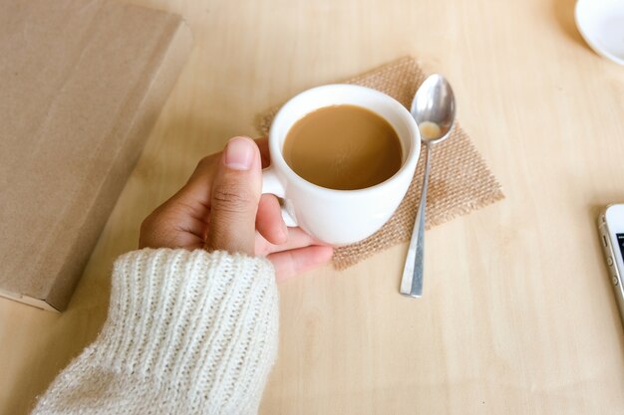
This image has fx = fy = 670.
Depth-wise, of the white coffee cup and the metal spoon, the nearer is the white coffee cup.
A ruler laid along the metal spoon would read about 13.8 cm.
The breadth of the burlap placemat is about 13.0 cm.
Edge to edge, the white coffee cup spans 7.8 cm.
